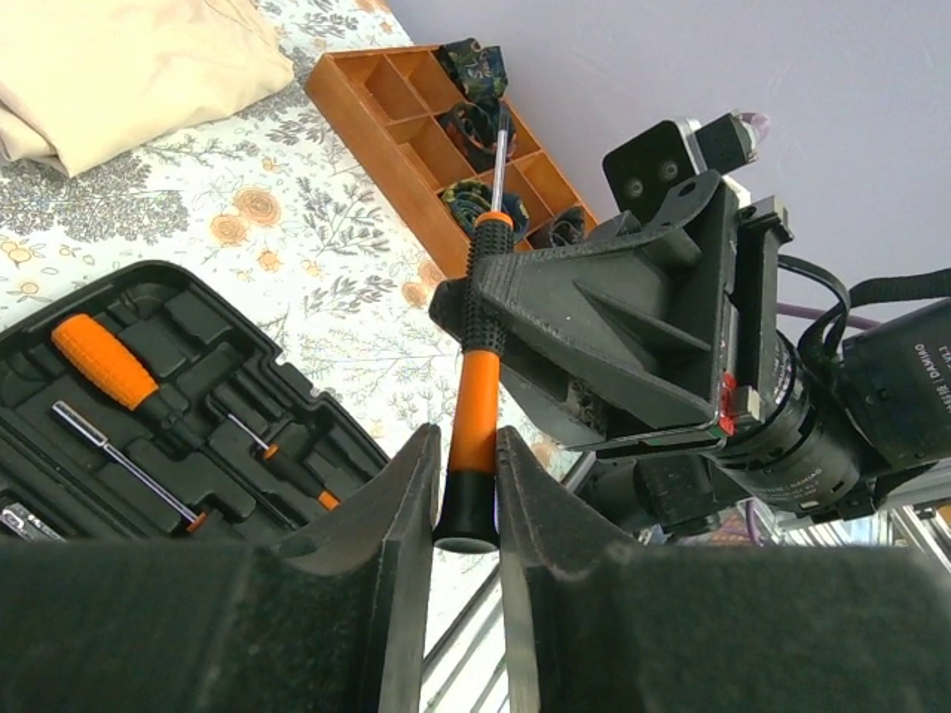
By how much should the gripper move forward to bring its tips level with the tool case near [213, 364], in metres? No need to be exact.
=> 0.18 metres
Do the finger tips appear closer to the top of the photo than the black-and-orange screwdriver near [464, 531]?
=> yes
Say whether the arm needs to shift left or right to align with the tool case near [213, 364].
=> left
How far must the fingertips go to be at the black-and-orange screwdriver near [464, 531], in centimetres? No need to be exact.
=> 3 centimetres
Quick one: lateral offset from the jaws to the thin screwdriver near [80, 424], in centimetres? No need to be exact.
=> 22 centimetres to the left
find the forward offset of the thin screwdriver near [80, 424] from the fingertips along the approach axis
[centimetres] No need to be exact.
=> 10 centimetres
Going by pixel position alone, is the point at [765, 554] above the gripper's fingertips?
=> no
